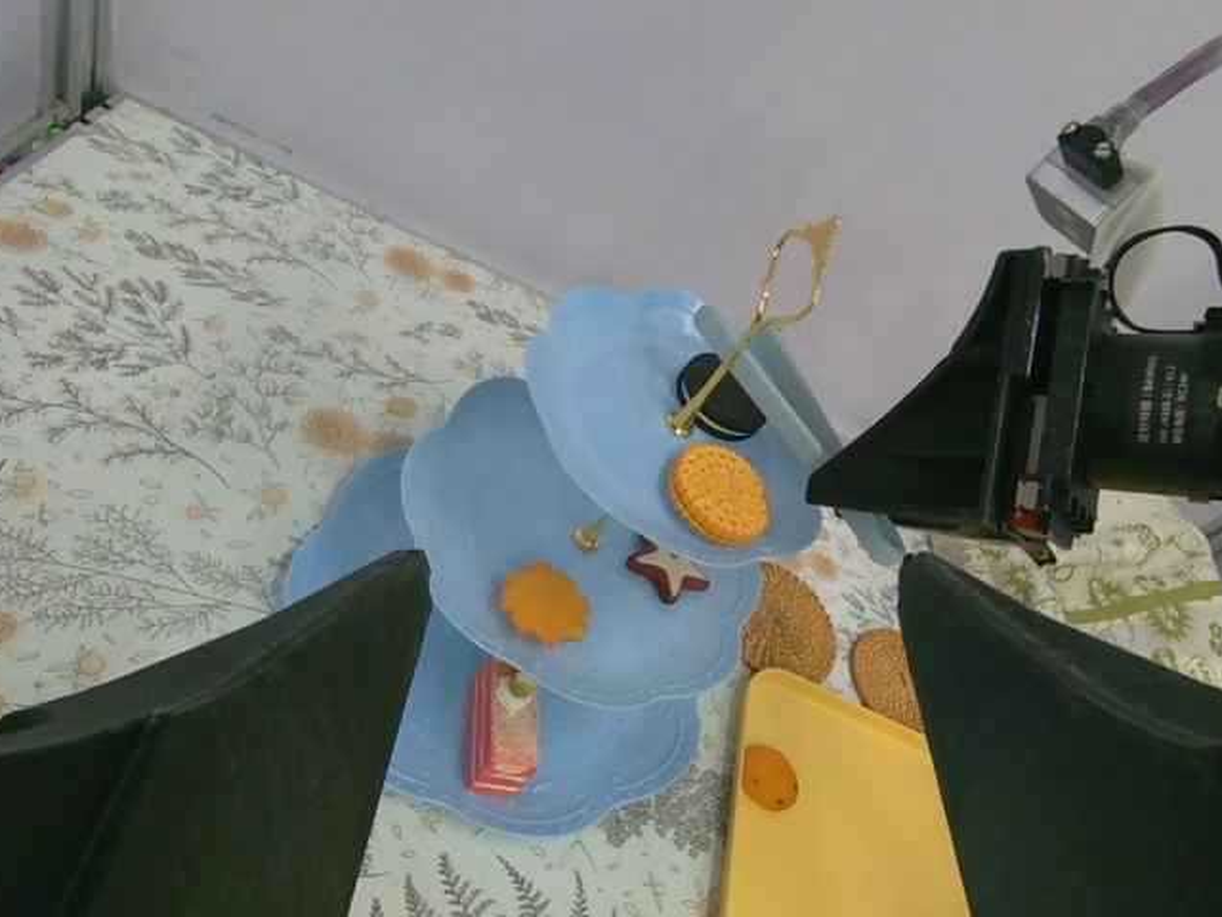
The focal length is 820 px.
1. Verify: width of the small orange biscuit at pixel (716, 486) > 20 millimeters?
yes
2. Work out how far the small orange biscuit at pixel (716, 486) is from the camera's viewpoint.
About 34.9 centimeters.
